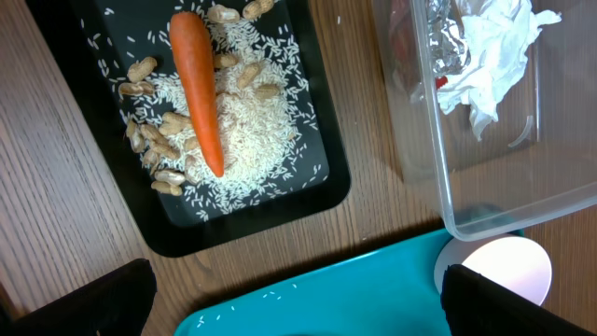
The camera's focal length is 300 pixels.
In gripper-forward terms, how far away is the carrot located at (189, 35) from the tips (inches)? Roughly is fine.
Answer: 7 inches
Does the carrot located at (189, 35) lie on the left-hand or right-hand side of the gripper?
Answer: Left
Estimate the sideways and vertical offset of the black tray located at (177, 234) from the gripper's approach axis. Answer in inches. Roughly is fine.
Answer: Left by 5 inches, down by 4 inches
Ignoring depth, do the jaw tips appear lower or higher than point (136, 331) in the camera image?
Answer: Higher
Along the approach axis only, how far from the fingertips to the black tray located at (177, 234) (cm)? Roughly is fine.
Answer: 16 centimeters
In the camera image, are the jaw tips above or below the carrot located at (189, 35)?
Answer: Below
